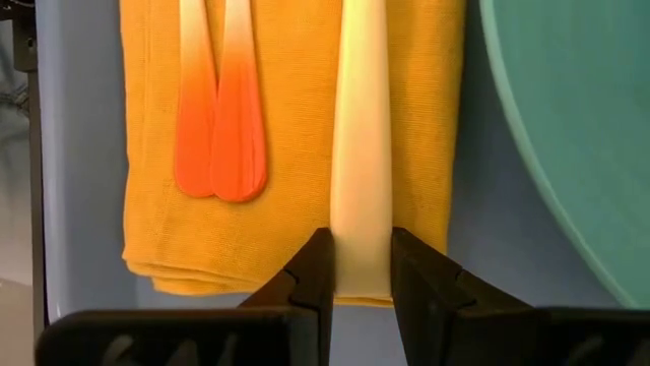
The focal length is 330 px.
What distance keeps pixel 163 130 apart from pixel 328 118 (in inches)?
2.43

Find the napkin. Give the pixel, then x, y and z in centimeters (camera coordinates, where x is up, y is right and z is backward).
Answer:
[289,102], at (2.8, -1.2, -11.1)

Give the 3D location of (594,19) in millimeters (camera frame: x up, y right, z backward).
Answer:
(47, 77, -93)

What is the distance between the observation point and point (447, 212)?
103 mm

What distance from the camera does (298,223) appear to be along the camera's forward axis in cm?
11.2

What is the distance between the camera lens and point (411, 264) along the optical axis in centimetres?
7.8

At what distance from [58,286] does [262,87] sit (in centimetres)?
10.7

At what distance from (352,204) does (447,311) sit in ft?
0.147

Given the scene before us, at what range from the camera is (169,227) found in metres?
0.120

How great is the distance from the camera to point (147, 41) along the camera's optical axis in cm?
11.8

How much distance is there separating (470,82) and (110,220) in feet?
0.460

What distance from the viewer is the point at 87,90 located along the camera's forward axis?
4.72 inches

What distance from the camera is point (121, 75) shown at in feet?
0.408

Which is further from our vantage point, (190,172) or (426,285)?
(190,172)

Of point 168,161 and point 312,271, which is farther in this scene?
point 168,161

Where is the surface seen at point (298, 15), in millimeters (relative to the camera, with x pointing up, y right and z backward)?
(56, -10, -109)

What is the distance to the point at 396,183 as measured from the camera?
0.343ft

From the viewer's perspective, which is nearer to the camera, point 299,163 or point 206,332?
point 206,332
